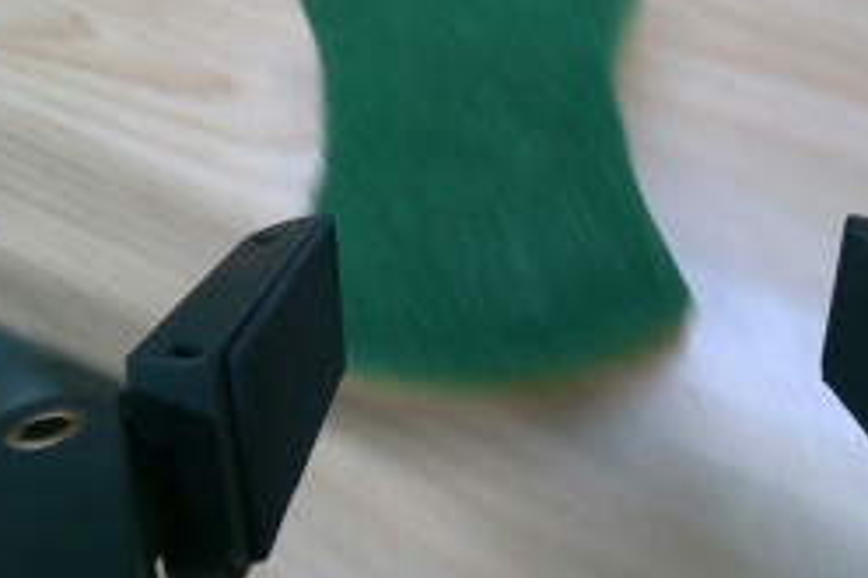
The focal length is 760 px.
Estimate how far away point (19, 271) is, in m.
0.175
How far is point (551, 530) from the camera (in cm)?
14.3
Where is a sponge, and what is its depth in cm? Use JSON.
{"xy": [512, 281], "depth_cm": 13.5}
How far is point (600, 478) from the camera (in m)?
0.146
